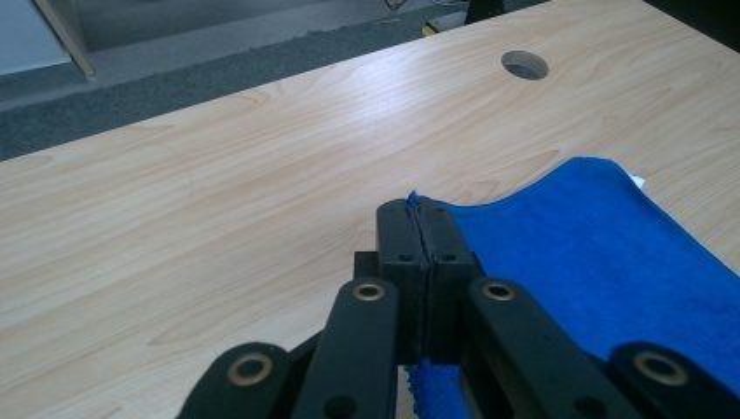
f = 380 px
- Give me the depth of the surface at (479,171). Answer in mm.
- Depth: 300 mm.
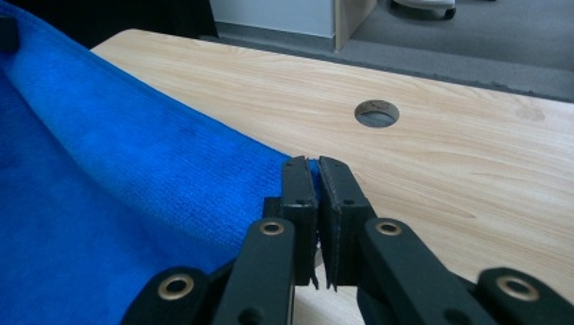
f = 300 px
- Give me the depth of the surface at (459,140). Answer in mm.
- Depth: 295 mm.
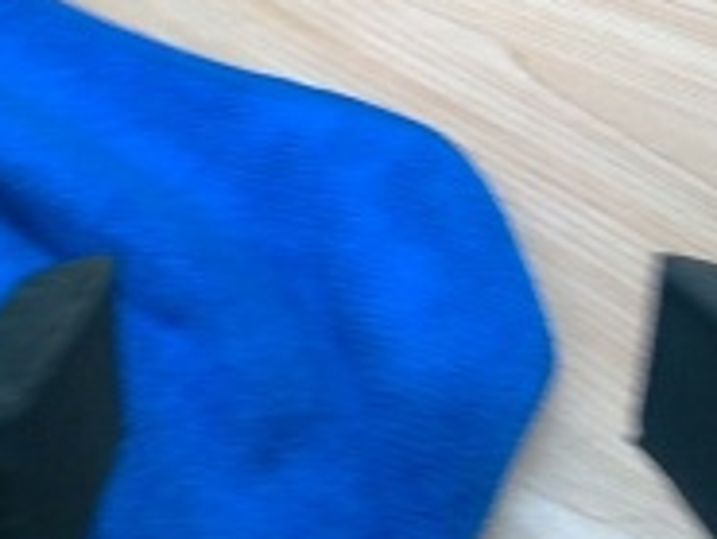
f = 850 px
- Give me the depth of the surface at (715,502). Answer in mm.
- Depth: 85 mm.
